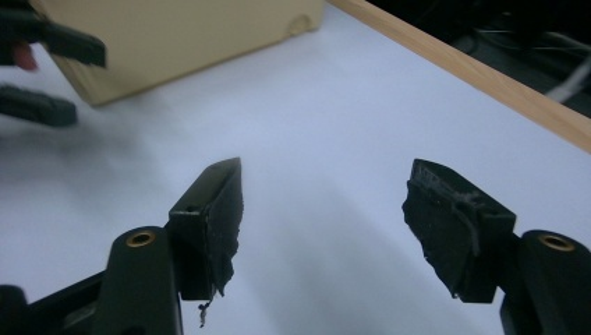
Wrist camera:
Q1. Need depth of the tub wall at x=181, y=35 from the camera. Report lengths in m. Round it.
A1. 0.33 m

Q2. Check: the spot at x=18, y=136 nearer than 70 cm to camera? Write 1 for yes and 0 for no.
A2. 1

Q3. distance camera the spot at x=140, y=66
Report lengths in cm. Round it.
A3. 32 cm

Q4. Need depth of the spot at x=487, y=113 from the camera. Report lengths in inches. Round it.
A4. 14 in

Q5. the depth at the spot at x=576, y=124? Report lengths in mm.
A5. 349 mm

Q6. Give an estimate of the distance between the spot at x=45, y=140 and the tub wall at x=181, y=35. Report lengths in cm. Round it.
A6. 17 cm

